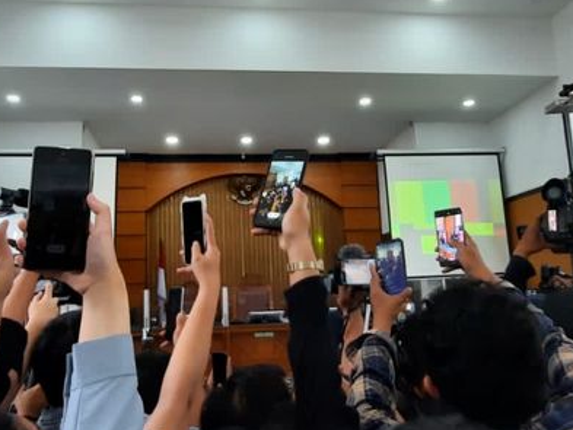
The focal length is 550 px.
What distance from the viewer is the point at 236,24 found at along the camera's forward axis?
6.64 m

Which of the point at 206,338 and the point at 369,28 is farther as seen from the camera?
the point at 369,28

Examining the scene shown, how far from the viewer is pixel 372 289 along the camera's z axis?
5.45 feet

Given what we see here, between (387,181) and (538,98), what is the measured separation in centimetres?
234

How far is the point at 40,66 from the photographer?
6.18 m

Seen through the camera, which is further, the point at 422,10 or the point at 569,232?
the point at 422,10

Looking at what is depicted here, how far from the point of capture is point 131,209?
9.01 metres

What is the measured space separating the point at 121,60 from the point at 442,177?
15.7 ft

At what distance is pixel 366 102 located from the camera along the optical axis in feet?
25.3

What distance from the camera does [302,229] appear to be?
1.35 meters

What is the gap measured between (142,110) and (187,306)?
298 cm

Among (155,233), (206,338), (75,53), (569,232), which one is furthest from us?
(155,233)

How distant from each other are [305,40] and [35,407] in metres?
5.85

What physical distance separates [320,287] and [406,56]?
20.3 feet

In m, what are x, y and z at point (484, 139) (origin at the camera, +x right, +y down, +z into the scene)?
(3.15, -1.21, 8.66)

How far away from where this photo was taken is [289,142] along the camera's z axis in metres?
9.29

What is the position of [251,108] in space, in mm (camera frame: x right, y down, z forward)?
(-493, -1512, 7762)

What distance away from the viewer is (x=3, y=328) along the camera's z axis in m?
1.04

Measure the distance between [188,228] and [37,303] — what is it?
0.52 metres

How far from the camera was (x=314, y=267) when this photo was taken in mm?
1247

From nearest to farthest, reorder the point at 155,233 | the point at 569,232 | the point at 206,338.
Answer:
1. the point at 206,338
2. the point at 569,232
3. the point at 155,233

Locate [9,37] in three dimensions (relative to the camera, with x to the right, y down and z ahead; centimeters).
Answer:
(-313, -202, 622)

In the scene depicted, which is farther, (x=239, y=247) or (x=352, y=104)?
(x=239, y=247)
